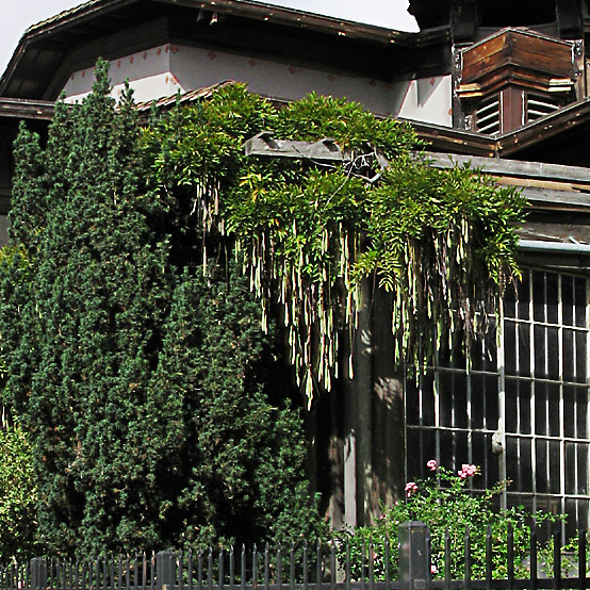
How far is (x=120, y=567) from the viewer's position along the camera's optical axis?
7445 millimetres

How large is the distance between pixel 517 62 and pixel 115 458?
1063 cm

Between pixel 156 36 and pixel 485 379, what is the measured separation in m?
7.97

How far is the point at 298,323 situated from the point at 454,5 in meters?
10.5

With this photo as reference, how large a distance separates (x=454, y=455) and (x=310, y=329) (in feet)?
7.86

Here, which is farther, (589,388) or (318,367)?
(589,388)

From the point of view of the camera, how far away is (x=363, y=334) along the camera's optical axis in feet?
35.5

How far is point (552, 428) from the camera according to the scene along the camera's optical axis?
481 inches

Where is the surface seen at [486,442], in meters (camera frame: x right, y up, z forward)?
(1.64, -1.27, 11.76)

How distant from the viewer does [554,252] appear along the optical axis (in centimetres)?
1222

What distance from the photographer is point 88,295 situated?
9424mm

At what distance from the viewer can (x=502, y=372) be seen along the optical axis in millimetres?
11906

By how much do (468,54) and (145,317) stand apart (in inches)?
405

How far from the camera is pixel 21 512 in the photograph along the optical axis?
10.4 meters

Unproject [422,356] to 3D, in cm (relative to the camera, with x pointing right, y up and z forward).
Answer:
(98, -47, 1060)

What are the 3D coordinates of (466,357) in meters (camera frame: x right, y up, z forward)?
(1.29, -0.47, 10.30)

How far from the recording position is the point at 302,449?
32.0 feet

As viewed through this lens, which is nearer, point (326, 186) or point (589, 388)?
point (326, 186)

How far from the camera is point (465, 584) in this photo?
15.4 ft

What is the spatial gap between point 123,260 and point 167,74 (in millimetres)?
8516

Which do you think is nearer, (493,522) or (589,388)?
(493,522)
